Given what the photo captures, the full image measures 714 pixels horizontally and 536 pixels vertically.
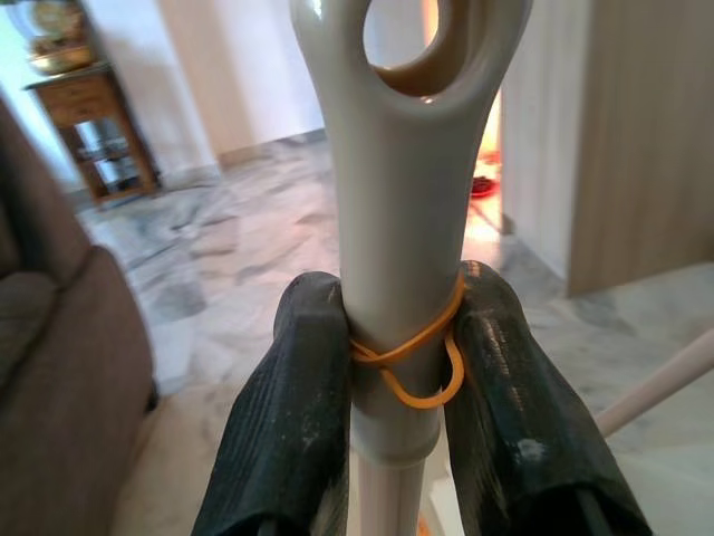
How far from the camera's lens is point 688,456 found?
34.51 inches

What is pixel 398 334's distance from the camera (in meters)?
0.077

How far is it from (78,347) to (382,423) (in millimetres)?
959

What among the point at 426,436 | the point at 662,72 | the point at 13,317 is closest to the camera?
the point at 426,436

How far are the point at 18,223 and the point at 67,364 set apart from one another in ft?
0.930

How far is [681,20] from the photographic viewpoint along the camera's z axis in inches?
36.72

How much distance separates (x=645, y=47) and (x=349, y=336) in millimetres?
1153

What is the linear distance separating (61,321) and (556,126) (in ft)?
3.919

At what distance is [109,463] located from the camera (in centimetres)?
88.0

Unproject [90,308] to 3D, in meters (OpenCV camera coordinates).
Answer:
(-0.550, 0.087, 0.919)

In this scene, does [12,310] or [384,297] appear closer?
[384,297]

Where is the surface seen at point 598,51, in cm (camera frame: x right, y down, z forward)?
(48.8, -44.2, 93.9)

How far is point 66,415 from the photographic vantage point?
829 mm

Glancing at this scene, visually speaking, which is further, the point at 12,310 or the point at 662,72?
the point at 662,72

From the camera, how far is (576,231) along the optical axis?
3.869ft

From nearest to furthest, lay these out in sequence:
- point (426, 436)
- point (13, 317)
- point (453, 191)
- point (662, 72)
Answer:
point (453, 191), point (426, 436), point (13, 317), point (662, 72)

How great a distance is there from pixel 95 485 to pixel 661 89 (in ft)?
4.643

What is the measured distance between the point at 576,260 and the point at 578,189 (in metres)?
0.214

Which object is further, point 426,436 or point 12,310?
point 12,310

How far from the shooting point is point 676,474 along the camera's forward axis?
85.6cm

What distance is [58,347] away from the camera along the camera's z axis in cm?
84.0

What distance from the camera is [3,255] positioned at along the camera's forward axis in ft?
2.739

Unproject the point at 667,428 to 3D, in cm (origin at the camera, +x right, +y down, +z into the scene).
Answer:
(62.0, 32.9, 92.2)
